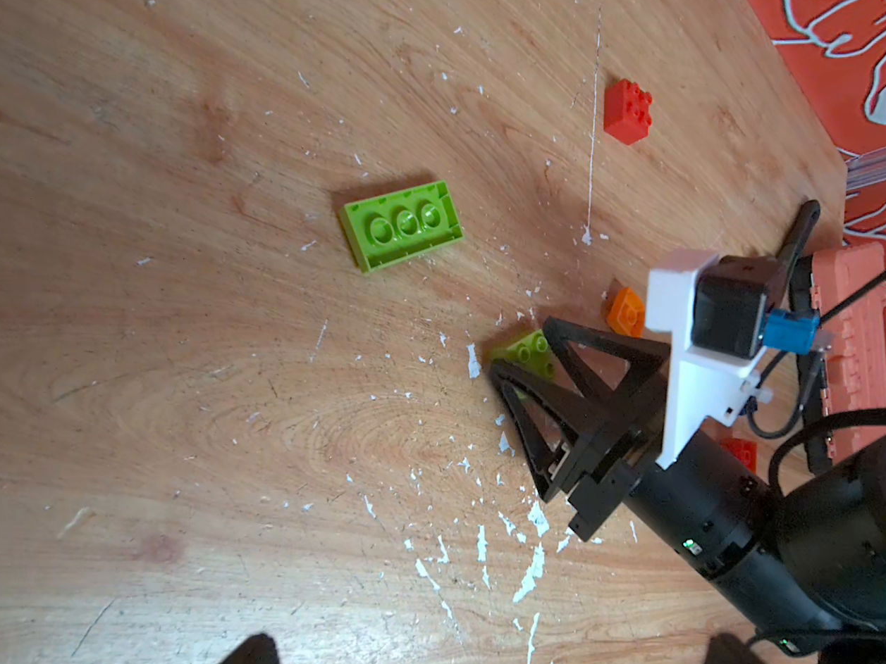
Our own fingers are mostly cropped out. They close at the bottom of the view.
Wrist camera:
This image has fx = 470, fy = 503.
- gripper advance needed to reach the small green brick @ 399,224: 0.194 m
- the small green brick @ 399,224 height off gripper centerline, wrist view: Up 0.048 m
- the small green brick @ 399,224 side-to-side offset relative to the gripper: Left 0.046 m
